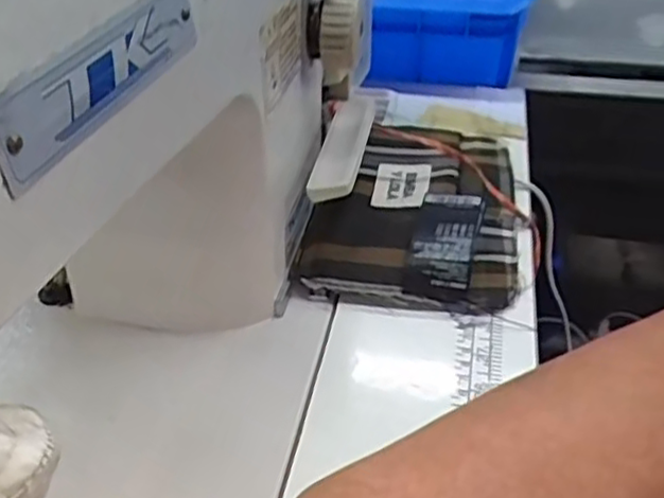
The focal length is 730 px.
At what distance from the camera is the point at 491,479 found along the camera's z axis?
0.25 metres

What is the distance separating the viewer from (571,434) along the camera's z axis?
261mm

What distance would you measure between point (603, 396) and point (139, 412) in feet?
0.67

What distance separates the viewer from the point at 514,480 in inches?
9.68

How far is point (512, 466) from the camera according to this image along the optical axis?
0.818 feet

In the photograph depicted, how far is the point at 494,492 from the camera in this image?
0.24 metres

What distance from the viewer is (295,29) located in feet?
1.16

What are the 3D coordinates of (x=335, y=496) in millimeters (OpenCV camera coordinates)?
(1, 81, 237)

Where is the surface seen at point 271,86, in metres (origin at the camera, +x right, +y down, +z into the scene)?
(-0.028, -0.074, 0.333)

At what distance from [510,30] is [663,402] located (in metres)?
0.46

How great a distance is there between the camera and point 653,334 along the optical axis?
30.4 centimetres

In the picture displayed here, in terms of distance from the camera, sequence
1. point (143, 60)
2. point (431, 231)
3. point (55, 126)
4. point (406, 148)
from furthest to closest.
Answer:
point (406, 148)
point (431, 231)
point (143, 60)
point (55, 126)

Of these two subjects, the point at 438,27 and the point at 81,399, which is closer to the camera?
the point at 81,399

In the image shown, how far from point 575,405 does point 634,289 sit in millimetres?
1147

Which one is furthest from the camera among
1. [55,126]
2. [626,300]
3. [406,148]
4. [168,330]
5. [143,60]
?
[626,300]

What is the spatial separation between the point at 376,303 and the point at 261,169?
0.10m

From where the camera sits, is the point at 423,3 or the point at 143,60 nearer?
the point at 143,60

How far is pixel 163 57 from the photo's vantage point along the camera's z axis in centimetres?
22.2

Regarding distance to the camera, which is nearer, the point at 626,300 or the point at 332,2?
the point at 332,2

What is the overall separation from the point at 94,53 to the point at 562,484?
20.0 centimetres

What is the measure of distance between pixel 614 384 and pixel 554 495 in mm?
58

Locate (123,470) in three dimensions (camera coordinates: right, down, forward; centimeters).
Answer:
(-9.0, 9.6, 31.5)

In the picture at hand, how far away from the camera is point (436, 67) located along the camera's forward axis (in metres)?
0.65
